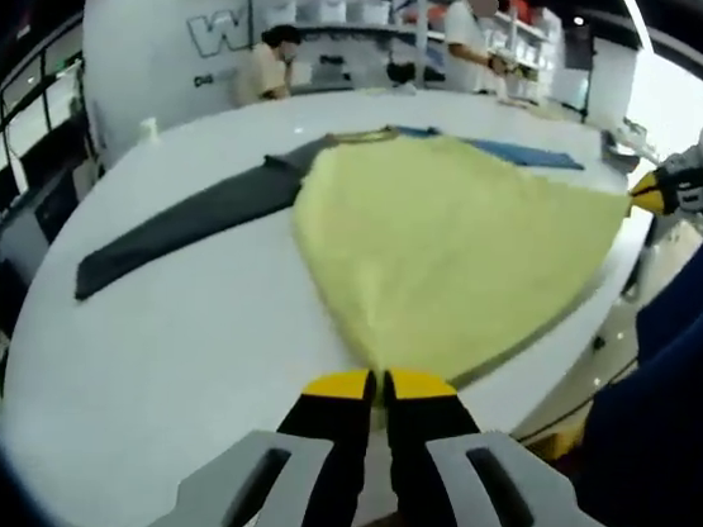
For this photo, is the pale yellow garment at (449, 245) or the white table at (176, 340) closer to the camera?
The white table
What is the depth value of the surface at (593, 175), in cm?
Around 40.2 centimeters
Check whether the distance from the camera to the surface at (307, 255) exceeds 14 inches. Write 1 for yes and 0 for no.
0
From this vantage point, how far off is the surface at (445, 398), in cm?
Around 8.2 centimeters
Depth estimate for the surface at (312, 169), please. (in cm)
Around 34.0 centimeters
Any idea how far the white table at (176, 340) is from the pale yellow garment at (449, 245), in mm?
Around 228 millimeters
